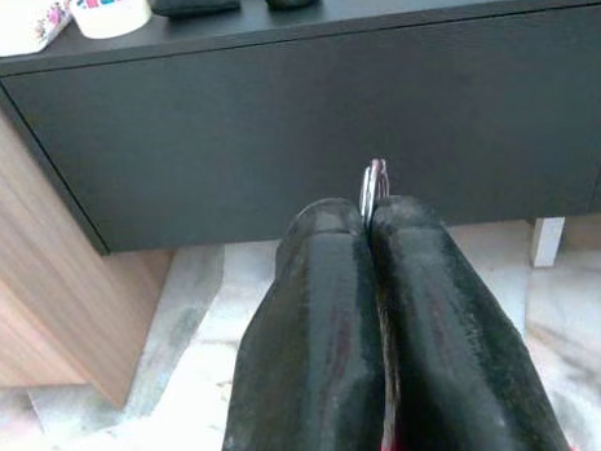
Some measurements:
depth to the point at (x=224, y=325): 102 cm
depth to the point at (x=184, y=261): 116 cm
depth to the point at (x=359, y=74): 63 cm
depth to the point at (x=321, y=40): 60 cm
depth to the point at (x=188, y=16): 66 cm
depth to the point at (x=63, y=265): 80 cm
